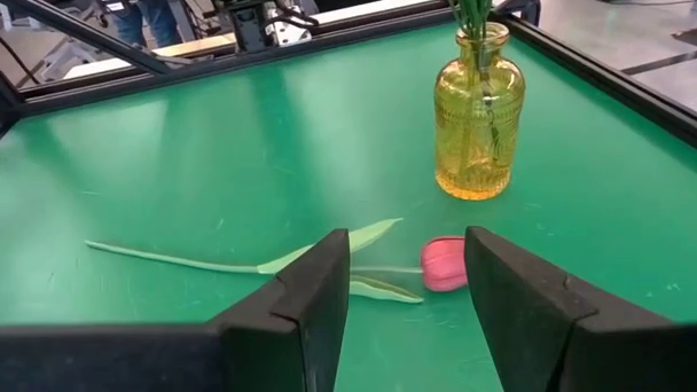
<question>Required end-effector translation to the vase @ column 479, row 81 in inches?</question>
<answer>For the tool tip to get to the vase @ column 479, row 81, move it 2.5 inches right, 1.4 inches up and 6.0 inches forward.</answer>
